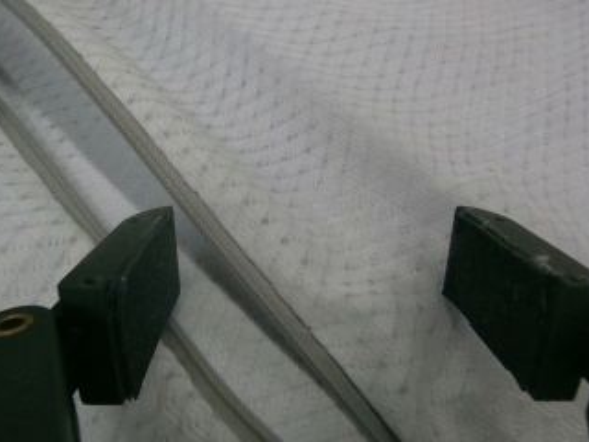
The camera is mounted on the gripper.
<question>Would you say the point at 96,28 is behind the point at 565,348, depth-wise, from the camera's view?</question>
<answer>yes</answer>
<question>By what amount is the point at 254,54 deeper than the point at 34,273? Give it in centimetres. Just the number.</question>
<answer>4.0</answer>
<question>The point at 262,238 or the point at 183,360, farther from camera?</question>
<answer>point at 262,238</answer>
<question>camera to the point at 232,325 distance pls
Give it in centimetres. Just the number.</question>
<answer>9.4</answer>
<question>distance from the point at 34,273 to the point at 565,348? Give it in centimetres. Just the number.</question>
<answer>12.0</answer>
